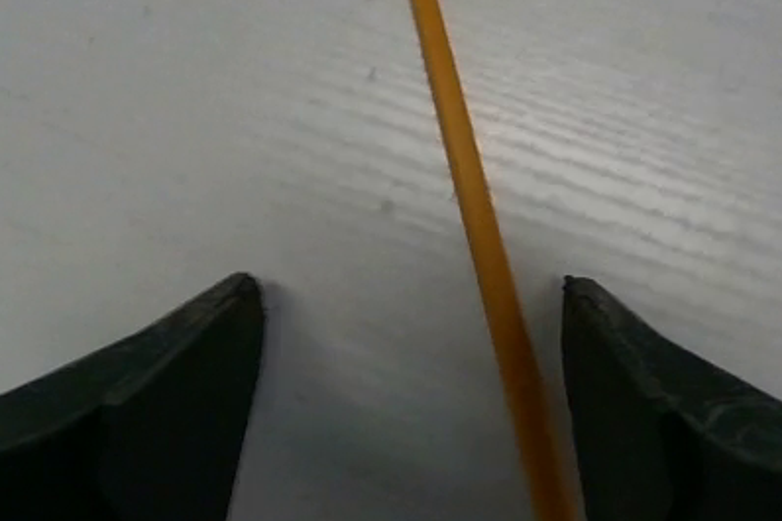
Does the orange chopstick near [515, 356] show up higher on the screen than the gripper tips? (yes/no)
no
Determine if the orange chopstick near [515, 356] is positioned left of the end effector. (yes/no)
no
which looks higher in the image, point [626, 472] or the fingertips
the fingertips
